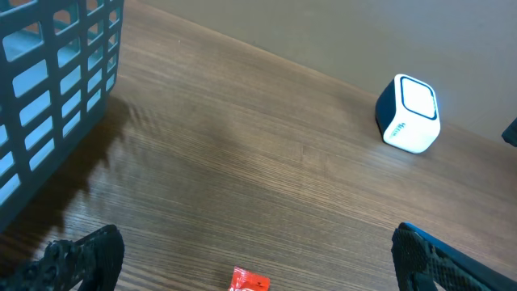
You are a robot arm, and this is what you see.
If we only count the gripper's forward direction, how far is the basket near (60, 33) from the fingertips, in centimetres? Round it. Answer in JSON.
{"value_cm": 10}
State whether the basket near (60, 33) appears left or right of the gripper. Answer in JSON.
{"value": "left"}
